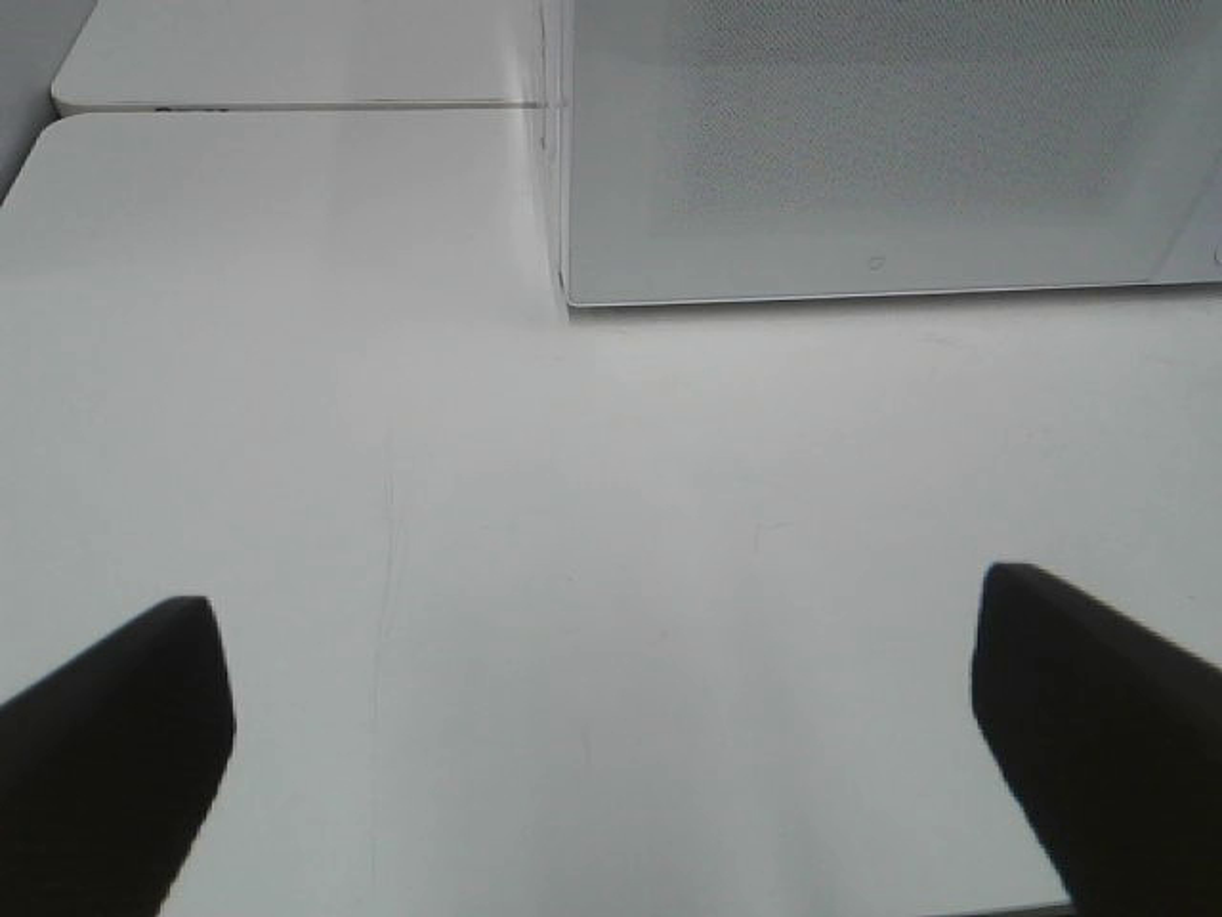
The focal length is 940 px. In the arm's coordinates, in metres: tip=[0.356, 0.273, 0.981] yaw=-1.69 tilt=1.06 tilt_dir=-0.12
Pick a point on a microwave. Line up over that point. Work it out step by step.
Microwave: at (879, 155)
Going straight down, the gripper lands: below the image
Gap right in the image ≈ 0.139 m
Gap up in the image ≈ 0.346 m
Image right, in the arm's axes = (cos(yaw), sin(yaw)) = (cos(-1.69), sin(-1.69)) = (-0.119, -0.993)
Image up, in the arm's axes = (-sin(yaw), cos(yaw)) = (0.993, -0.119)
Move = gap right * image right + gap up * image up = 0.139 * (-0.119, -0.993) + 0.346 * (0.993, -0.119) = (0.327, -0.179) m
Goal = tip + move = (0.356, 0.273) + (0.327, -0.179) = (0.683, 0.094) m
Distance to move = sqrt(0.327^2 + (-0.179)^2) = 0.373 m
Lined up before the move (within 0.02 m)? 0.373 >= 0.02, so no
